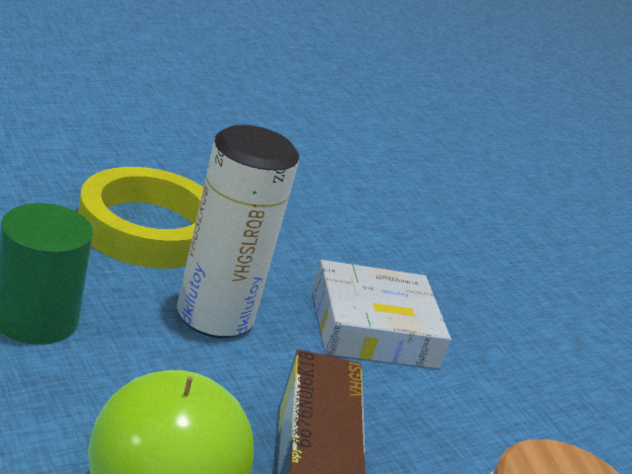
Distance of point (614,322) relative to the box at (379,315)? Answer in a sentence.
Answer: The box at (379,315) and point (614,322) sit about 9.5 in from each other.
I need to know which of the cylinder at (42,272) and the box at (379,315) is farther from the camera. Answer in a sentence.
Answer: Between the cylinder at (42,272) and the box at (379,315), the more distant from the lens is the box.
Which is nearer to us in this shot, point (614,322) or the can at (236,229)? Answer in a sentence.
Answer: Measured from the camera, the closer of point (614,322) and the can at (236,229) is the can at (236,229).
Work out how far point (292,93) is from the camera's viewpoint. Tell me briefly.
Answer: The distance between the lens and point (292,93) is 40.1 in.
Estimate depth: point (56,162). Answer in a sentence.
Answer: The distance from the camera to point (56,162) comes out to 29.8 in.
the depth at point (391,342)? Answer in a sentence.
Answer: By my estimate, point (391,342) is 24.9 in from the camera.
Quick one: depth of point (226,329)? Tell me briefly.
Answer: Point (226,329) is at a depth of 24.0 in.
